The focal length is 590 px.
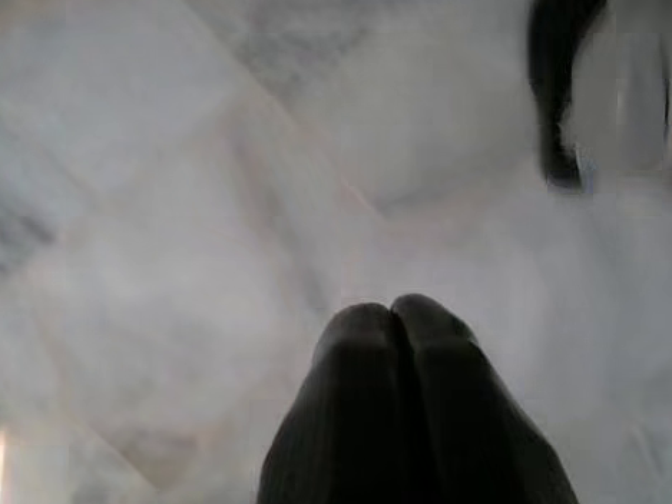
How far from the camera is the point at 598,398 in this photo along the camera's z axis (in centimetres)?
64.4

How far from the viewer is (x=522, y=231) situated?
61.5 centimetres

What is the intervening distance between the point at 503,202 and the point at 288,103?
250mm

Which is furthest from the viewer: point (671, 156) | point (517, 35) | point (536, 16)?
point (517, 35)

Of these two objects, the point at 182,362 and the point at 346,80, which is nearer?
the point at 346,80

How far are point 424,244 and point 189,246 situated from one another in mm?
269

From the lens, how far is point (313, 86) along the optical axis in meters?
0.615

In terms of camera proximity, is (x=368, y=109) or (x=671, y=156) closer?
(x=671, y=156)

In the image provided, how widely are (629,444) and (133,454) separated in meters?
0.619

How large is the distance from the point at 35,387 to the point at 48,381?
0.077 ft

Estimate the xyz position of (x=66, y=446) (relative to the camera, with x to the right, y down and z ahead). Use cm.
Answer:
(-36.6, 26.3, 77.2)

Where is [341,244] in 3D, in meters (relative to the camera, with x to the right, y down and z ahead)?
(0.006, -0.009, 0.644)

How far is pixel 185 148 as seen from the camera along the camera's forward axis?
64.9cm

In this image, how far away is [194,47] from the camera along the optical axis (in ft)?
2.046

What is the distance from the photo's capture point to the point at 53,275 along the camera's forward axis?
0.714 m

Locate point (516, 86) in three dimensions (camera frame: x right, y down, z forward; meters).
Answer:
(0.181, -0.166, 0.586)

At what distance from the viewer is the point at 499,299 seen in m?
0.634

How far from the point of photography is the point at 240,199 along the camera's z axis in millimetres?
652

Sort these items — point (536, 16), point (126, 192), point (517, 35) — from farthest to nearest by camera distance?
1. point (126, 192)
2. point (517, 35)
3. point (536, 16)

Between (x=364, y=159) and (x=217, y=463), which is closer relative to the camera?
(x=364, y=159)

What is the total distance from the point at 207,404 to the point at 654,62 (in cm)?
62.9

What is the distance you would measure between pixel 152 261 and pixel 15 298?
20.4cm

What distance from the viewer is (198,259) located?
2.213ft
